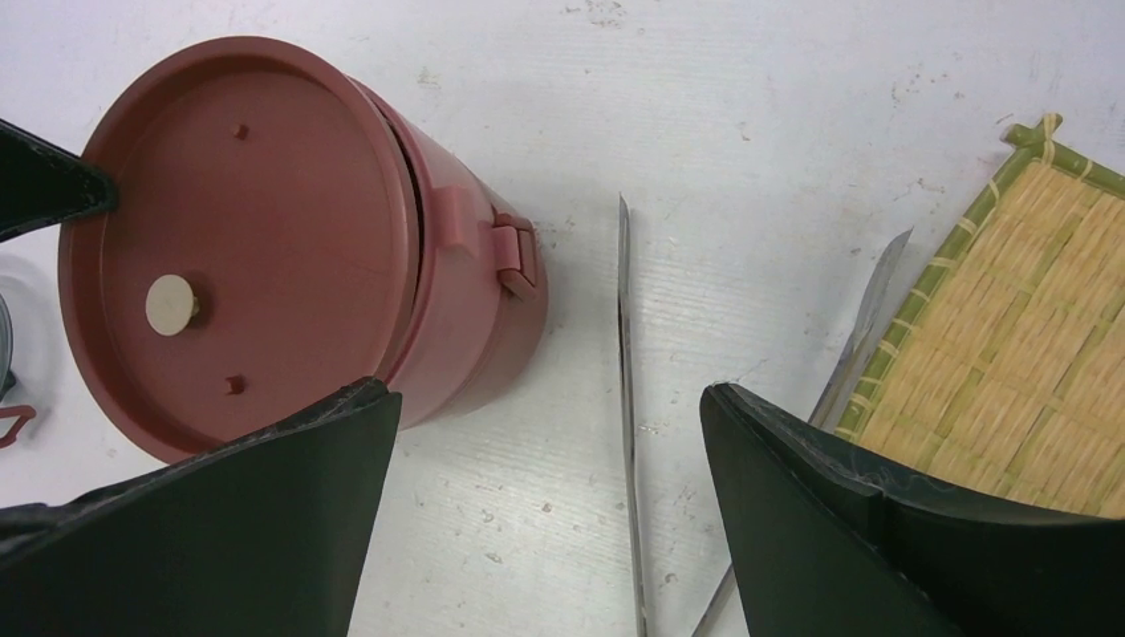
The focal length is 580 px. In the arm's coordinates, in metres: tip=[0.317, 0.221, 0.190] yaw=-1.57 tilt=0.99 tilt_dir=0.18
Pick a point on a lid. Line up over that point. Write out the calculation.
Lid: at (236, 284)
Going straight down, the gripper lands at: (640, 379)
Gap right in the image ≈ -0.117 m
Gap up in the image ≈ 0.035 m
Image right, in the arm's axes = (cos(yaw), sin(yaw)) = (cos(-1.57), sin(-1.57)) = (0.001, -1.000)
Image up, in the arm's axes = (-sin(yaw), cos(yaw)) = (1.000, 0.001)
Move = gap right · image right + gap up · image up = -0.117 · (0.001, -1.000) + 0.035 · (1.000, 0.001) = (0.035, 0.117) m
New position = tip + move = (0.317, 0.221) + (0.035, 0.117) = (0.352, 0.338) m
Distance to move = √(0.035² + 0.117²) = 0.122 m
Already lined up (within 0.02 m)? 0.122 ≥ 0.02, so no
